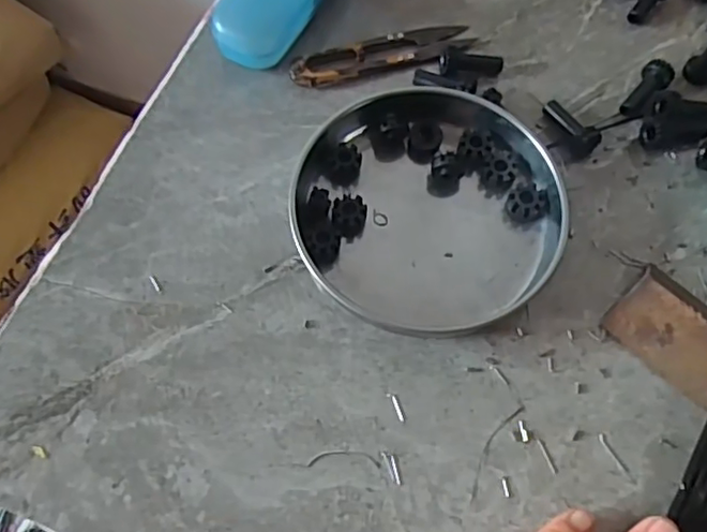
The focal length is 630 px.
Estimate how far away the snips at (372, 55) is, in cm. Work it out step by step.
Endpoints: (289, 75), (467, 30)
Real size ≈ 11.3 cm
Size in pixels = sqrt((467 - 289)^2 + (75 - 30)^2) = 184 px
Depth = focal length * real size / size in pixels = 630 * 11.3 / 184 = 38.7 cm
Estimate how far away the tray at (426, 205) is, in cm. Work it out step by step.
Endpoints: (288, 210), (570, 210)
Real size ≈ 15.0 cm
Size in pixels = 570 - 288 = 282 px
Depth = focal length * real size / size in pixels = 630 * 15.0 / 282 = 33.5 cm
